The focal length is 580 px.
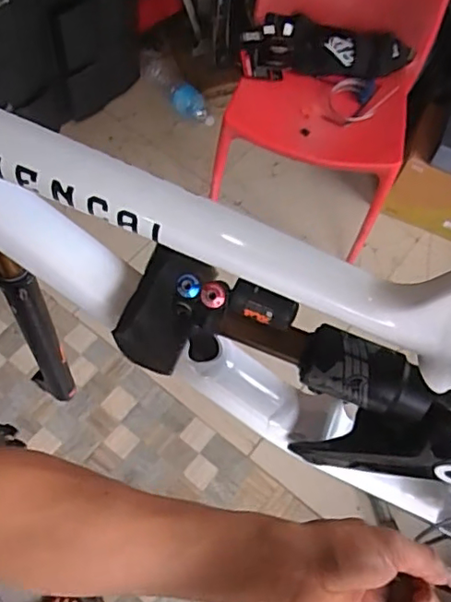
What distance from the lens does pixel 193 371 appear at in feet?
1.822

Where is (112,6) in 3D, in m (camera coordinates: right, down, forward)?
(-0.299, -0.775, 1.541)

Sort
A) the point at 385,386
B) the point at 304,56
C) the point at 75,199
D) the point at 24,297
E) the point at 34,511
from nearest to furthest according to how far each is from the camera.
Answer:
the point at 34,511
the point at 75,199
the point at 385,386
the point at 24,297
the point at 304,56

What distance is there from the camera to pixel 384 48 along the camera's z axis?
1.439m

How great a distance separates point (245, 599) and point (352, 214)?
1.465 meters

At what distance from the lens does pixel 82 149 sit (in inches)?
17.03

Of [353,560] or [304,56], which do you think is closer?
[353,560]

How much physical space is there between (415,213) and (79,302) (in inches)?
55.51

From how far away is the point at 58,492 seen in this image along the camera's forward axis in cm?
37.0

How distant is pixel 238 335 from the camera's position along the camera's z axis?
502mm

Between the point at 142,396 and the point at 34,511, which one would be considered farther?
the point at 142,396

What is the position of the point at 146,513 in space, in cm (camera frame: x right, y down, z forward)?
(-5.3, 14.1, 37.9)

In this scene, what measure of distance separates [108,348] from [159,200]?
1.131 metres

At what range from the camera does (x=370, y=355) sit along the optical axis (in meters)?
0.480

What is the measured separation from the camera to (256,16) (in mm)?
1459

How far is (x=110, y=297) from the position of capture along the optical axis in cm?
52.2

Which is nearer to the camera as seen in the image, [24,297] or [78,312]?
[24,297]

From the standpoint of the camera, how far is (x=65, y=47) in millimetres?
1562

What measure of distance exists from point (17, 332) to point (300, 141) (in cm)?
84.8

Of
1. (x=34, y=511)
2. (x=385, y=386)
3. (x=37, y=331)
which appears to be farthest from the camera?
(x=37, y=331)

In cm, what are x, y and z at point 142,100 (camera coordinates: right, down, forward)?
(-26.8, -64.7, 187.7)

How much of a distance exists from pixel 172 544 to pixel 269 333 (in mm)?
195

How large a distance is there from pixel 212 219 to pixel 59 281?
0.170m
